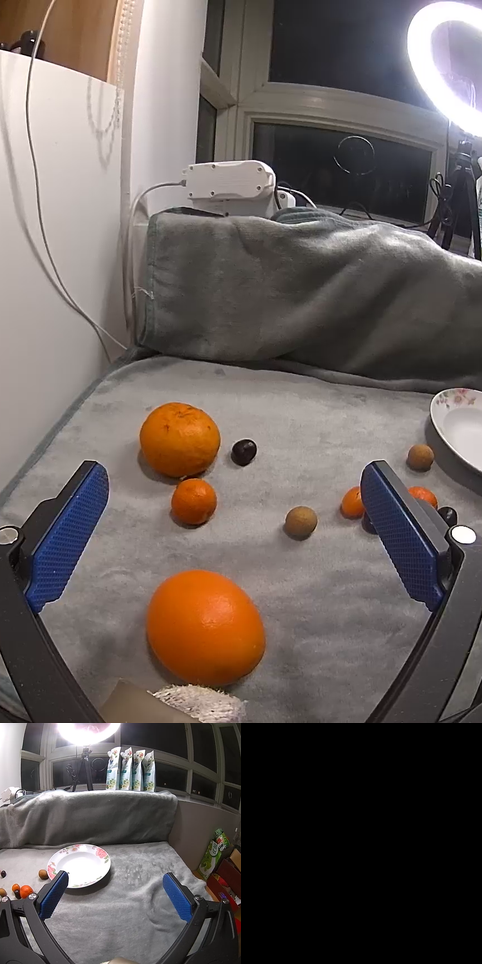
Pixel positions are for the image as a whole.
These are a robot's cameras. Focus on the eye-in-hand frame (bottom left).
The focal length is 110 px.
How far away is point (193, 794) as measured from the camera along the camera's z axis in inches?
45.39

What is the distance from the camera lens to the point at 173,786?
1126mm

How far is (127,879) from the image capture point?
0.288 metres

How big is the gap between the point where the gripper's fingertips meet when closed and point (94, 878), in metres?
0.153

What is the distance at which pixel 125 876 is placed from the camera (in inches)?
11.76

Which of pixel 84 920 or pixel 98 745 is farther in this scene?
pixel 98 745

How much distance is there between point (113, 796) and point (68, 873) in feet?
0.908

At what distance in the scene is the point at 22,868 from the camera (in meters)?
0.273

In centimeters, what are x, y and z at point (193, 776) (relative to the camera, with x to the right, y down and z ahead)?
(94.4, -82.9, 103.7)

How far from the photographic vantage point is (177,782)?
3.620ft

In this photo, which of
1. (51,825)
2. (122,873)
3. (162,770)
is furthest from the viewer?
(162,770)

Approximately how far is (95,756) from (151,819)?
0.939 meters

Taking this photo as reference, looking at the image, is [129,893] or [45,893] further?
[129,893]

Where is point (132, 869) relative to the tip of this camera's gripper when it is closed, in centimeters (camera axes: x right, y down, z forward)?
(4.1, 4.3, 19.0)

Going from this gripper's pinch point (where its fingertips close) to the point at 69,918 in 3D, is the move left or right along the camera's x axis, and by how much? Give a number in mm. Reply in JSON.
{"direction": "left", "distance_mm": 95}

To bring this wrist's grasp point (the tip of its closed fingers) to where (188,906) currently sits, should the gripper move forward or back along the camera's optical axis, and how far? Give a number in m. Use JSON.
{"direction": "back", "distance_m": 0.068}

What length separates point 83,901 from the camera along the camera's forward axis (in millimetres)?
220

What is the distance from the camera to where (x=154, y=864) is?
341 mm

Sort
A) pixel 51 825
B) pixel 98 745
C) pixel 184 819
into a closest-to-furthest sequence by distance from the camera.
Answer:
1. pixel 51 825
2. pixel 184 819
3. pixel 98 745

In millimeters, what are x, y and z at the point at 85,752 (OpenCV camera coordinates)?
(-138, -377, 346)

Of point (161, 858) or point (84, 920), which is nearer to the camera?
point (84, 920)

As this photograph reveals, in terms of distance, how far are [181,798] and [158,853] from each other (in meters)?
1.163

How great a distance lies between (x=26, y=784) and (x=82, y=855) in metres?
0.897

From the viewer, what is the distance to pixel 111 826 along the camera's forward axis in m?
0.402

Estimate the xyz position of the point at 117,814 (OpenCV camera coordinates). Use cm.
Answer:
(-0.9, -10.0, 38.3)

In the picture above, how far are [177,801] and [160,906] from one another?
373 mm

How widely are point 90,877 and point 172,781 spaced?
134.2cm
